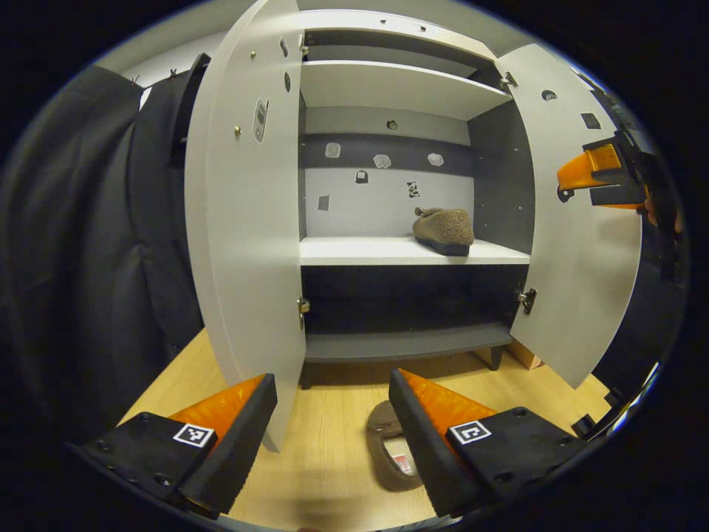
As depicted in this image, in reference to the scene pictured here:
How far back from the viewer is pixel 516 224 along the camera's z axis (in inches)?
20.13

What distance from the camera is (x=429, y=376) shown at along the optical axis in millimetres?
480

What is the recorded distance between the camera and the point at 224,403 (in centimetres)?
9.3

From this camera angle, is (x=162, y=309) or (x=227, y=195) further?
(x=162, y=309)

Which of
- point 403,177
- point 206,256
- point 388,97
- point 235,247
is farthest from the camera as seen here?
point 403,177

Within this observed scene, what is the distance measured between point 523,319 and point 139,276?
3.971ft

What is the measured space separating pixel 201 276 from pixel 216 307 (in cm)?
2.5

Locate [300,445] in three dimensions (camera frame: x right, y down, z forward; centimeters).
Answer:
(-8.0, 34.1, 27.7)

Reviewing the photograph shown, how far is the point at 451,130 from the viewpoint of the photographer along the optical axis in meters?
0.632

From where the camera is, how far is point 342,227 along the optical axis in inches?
27.92

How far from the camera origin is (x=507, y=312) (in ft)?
1.691

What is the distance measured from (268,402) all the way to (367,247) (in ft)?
1.329

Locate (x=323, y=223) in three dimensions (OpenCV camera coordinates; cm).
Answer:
(-9.4, -14.7, 70.2)

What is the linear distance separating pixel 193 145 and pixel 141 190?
0.891m

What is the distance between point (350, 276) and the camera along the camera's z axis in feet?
2.223

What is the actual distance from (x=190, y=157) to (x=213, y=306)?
0.359ft

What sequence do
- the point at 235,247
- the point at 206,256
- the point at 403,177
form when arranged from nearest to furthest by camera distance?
the point at 206,256
the point at 235,247
the point at 403,177

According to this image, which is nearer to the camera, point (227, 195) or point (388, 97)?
point (227, 195)

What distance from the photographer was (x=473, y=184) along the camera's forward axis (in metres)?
0.696

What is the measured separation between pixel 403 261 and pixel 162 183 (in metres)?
0.947

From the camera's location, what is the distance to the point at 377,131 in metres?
0.626

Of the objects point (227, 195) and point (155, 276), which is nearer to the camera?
point (227, 195)

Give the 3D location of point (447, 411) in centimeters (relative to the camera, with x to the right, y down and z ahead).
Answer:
(4.9, 8.0, 9.0)
